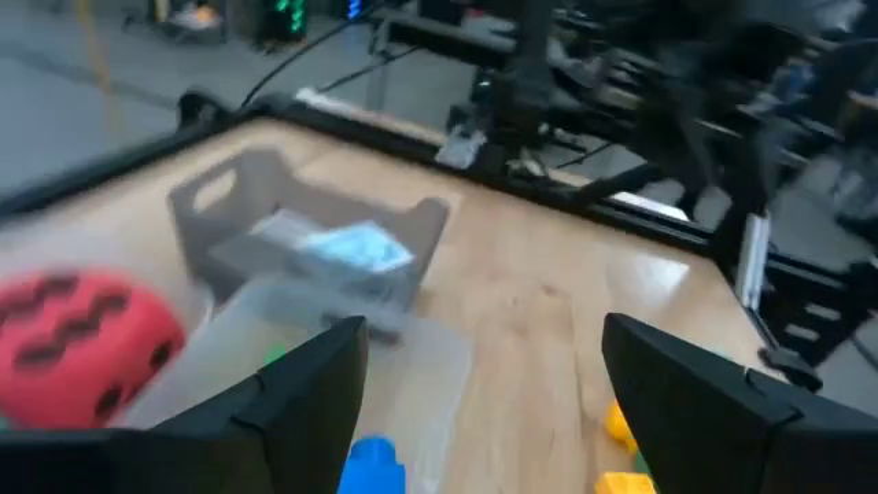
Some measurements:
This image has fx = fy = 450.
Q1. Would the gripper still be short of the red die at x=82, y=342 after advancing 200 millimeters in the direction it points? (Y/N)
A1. N

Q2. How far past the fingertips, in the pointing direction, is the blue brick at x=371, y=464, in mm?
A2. 89 millimeters

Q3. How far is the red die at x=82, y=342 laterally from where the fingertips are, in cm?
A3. left by 17.6 centimeters

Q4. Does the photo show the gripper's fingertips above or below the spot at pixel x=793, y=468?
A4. above

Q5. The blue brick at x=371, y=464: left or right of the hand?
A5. left

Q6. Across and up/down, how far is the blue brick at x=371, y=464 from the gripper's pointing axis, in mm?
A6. left by 49 millimeters and down by 134 millimeters

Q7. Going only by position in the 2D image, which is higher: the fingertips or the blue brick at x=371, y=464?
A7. the fingertips

